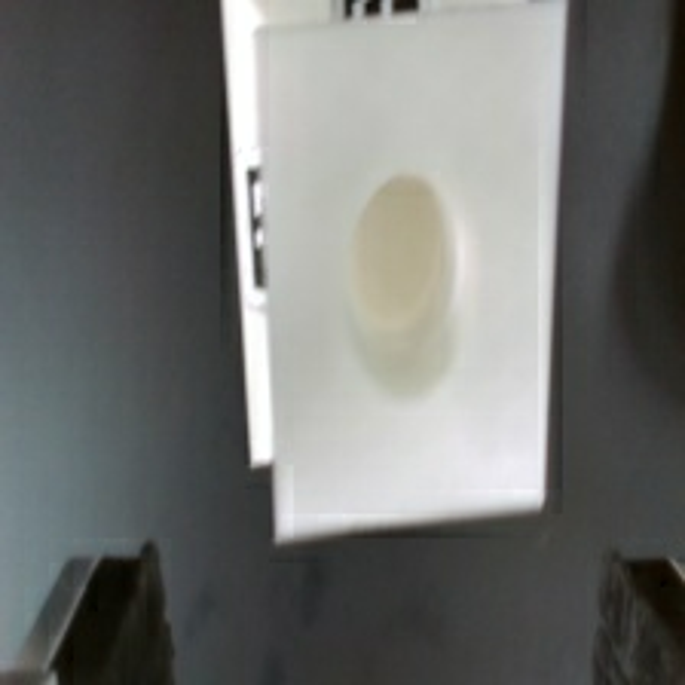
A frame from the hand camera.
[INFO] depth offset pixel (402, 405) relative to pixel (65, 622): 27 mm
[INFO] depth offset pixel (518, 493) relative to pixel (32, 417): -62 mm
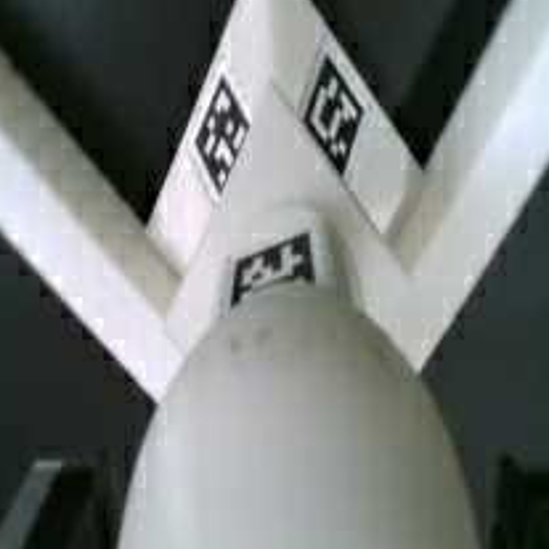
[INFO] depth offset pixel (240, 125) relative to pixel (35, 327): -45 mm
